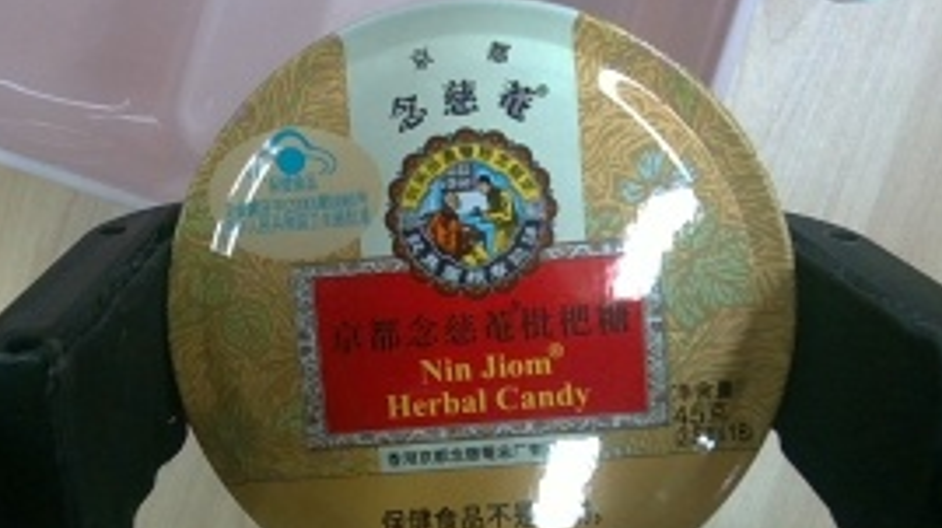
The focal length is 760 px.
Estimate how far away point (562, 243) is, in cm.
8.1
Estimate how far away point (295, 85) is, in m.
0.08
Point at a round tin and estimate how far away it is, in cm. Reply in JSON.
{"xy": [481, 288], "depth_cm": 8.2}
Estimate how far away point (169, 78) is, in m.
0.26
